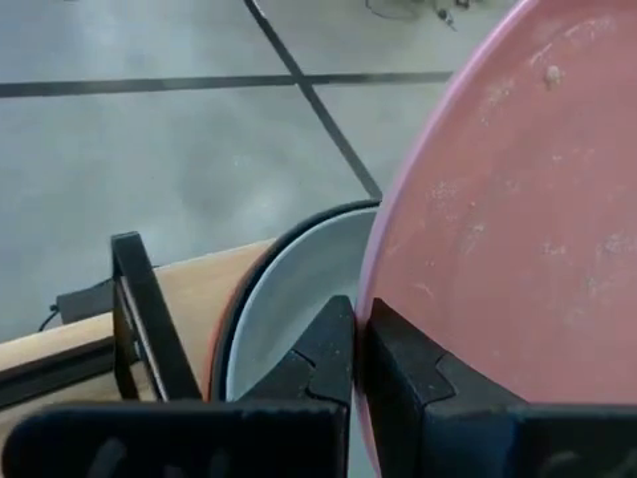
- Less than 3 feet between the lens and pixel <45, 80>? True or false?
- false
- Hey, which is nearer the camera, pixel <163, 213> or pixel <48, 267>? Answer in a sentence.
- In the comparison between pixel <163, 213> and pixel <48, 267>, the closer to the camera is pixel <48, 267>.
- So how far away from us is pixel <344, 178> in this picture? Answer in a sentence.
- The z-distance from the camera to pixel <344, 178> is 6.1 feet.
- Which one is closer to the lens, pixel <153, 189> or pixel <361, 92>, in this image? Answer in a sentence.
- Comparing pixel <153, 189> with pixel <361, 92>, the nearer to the camera is pixel <153, 189>.
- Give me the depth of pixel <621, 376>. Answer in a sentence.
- Seen from the camera, pixel <621, 376> lies at a depth of 0.5 feet.
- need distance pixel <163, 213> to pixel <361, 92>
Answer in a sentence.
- The Euclidean distance from pixel <163, 213> to pixel <361, 92> measures 4.3 feet.
